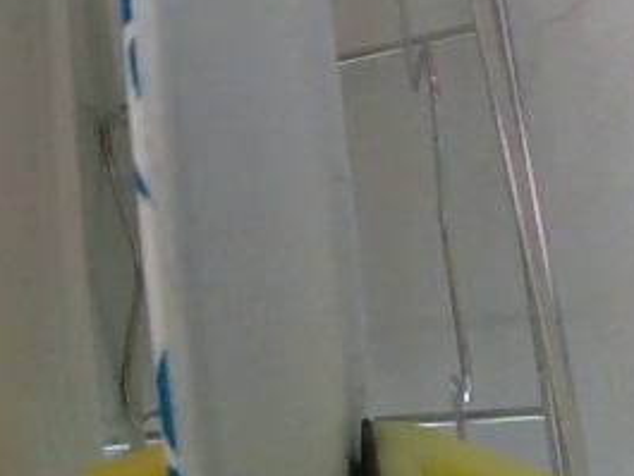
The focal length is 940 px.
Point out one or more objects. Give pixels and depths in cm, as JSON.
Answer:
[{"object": "squiggle-patterned end plate", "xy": [223, 89], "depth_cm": 6.2}]

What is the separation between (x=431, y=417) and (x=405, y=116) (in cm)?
9.3

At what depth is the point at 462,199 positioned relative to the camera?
292 mm

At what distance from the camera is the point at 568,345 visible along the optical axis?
11.00 inches

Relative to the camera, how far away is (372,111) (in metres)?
0.30

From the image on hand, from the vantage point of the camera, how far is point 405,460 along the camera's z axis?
84 mm

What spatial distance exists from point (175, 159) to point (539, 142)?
23.9 cm

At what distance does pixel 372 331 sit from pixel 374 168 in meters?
0.05

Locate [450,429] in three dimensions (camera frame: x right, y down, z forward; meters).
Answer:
(0.040, 0.057, 0.291)

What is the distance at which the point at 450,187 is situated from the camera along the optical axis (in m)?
0.29

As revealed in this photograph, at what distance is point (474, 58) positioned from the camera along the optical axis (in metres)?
0.29

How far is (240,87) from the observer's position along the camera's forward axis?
6.5cm

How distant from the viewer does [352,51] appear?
0.31m

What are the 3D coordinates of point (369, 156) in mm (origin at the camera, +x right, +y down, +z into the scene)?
(17, -27, 303)

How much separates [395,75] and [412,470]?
23.1cm
